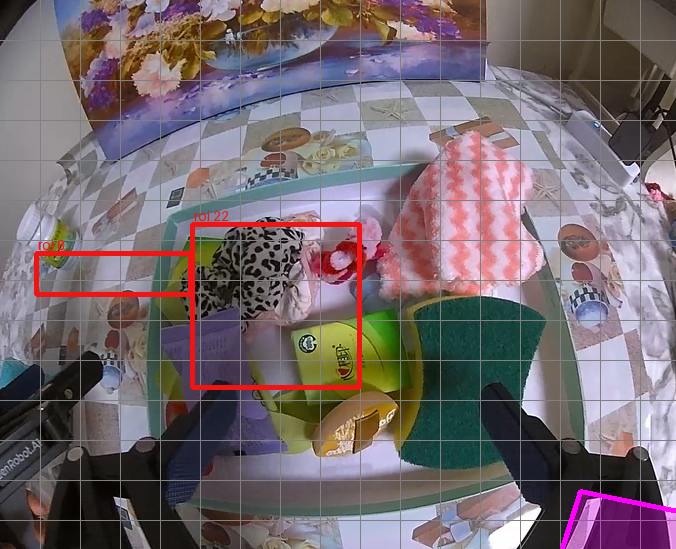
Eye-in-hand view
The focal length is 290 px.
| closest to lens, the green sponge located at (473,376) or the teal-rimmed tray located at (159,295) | The green sponge |
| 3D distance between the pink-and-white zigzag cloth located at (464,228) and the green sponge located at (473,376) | 8.4 cm |
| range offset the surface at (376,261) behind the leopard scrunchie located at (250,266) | 4.4 cm |
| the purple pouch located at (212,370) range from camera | 13.9 cm |
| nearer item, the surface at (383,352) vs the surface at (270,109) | The surface at (383,352) |
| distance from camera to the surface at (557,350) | 15.4 cm |
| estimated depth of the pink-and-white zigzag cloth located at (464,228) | 15.8 cm |
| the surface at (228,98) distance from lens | 31.8 cm |
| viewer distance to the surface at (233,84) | 30.5 cm |
